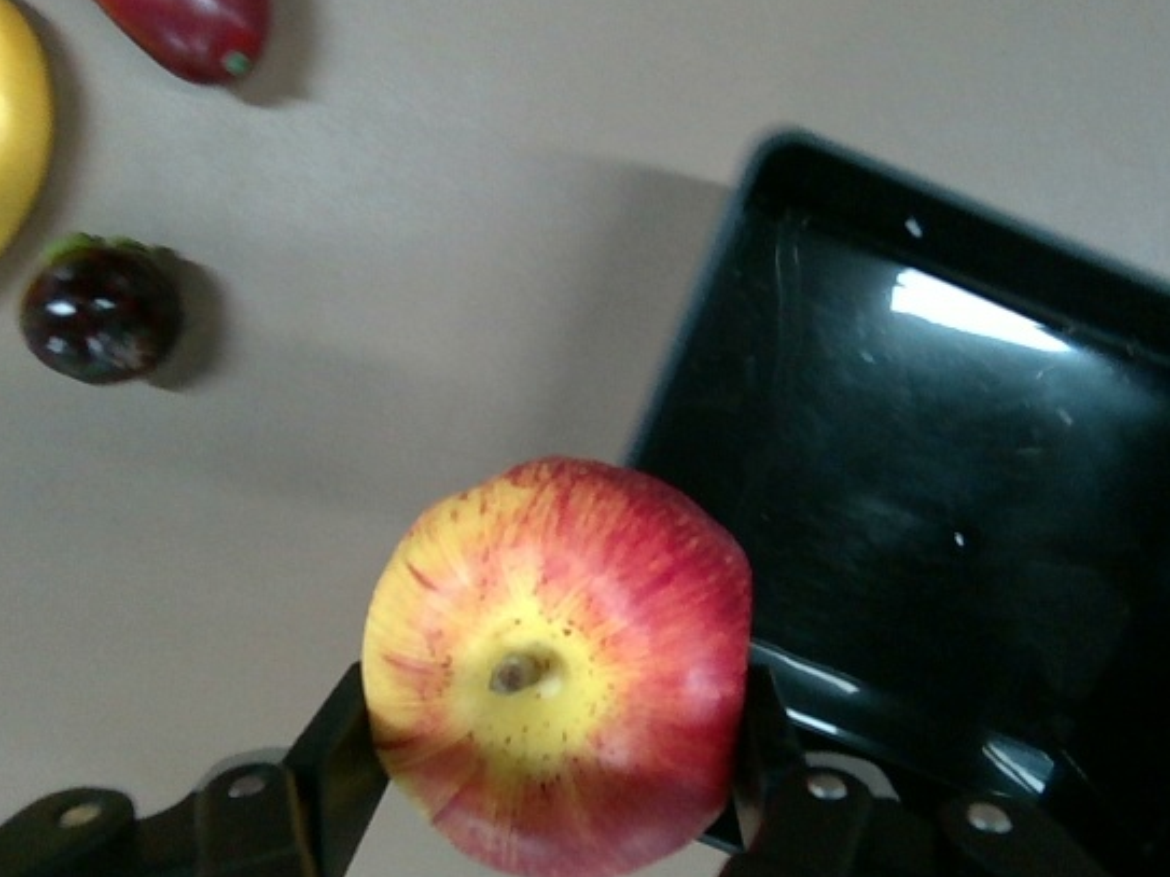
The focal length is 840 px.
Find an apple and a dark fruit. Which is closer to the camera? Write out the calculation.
Apple: at (554, 643), depth: about 12.6 cm
Dark fruit: at (100, 309), depth: about 34.0 cm
Comparison: 12.6 < 34.0
Closer: apple
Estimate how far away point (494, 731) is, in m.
0.126
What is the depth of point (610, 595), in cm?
12.6
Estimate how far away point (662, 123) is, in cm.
35.8
